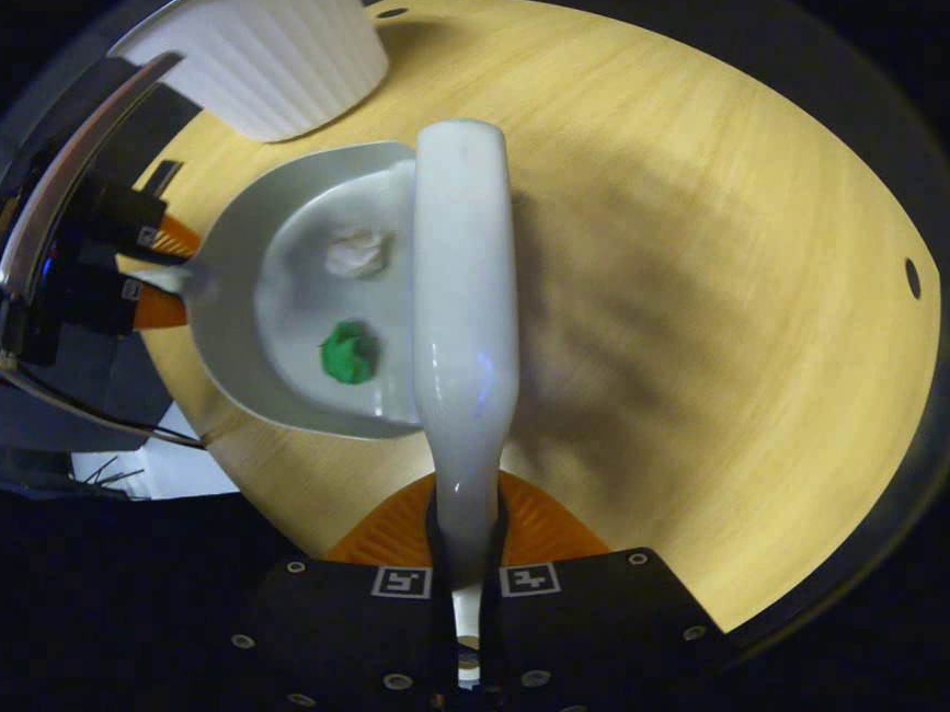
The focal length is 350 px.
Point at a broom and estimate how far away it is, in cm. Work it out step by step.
Pixel: (464, 285)
Edge pixels: (413, 355), (517, 353)
Apparent span = √((517 - 413)² + (355 - 353)²) = 104 px
Actual span ≈ 3.1 cm
Distance = focal length · actual span / apparent span = 350 · 3.1 / 104 = 10.4 cm
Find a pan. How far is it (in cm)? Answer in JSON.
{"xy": [264, 329], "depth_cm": 21.2}
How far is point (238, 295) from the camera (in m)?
0.204
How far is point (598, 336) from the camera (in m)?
0.182
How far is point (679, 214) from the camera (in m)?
0.182
